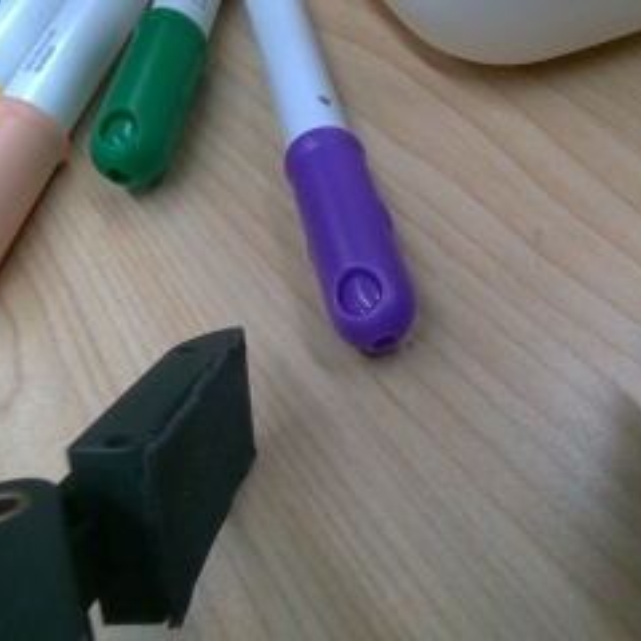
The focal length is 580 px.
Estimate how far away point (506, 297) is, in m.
0.119
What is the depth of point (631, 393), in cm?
10.8
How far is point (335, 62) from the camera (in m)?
0.156
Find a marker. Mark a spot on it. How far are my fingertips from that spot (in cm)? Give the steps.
Where the fingertips would meet: pixel (453, 354), depth ≈ 11.2 cm
Marker: pixel (345, 241), depth ≈ 10.8 cm
Forward = object depth − fingertip depth = 10.8 − 11.2 = -0.4 cm
Right of the fingertips ≈ -2.0 cm
Down from the fingertips ≈ -2.1 cm
Total distance = √(forward² + right² + down²) = √((-0.4)² + (-2.0)² + (-2.1)²) = 2.9 cm
